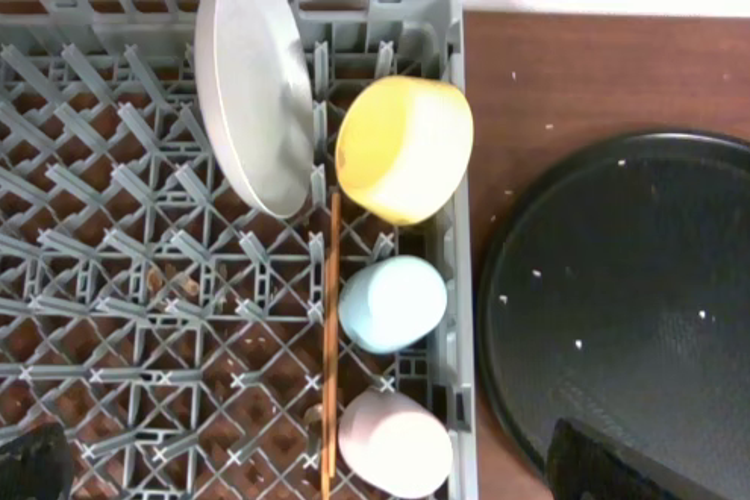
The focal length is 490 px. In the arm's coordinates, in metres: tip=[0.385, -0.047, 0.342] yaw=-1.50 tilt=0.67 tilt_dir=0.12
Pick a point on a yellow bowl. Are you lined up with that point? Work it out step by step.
Yellow bowl: at (405, 144)
Where the gripper would land if lowered vertically: (327, 396)
Offset right in the image: about 0.055 m
Offset up in the image: about 0.178 m
Image right, in the arm's axes = (cos(yaw), sin(yaw)) = (cos(-1.50), sin(-1.50)) = (0.071, -0.997)
Image up, in the arm's axes = (-sin(yaw), cos(yaw)) = (0.997, 0.071)
Move = offset right * image right + offset up * image up = 0.055 * (0.071, -0.997) + 0.178 * (0.997, 0.071) = (0.181, -0.042) m
Goal = tip + move = (0.385, -0.047) + (0.181, -0.042) = (0.566, -0.089) m
Length of the move = sqrt(0.181^2 + (-0.042)^2) = 0.186 m
Lined up (within 0.02 m)? 0.186 >= 0.02, so no
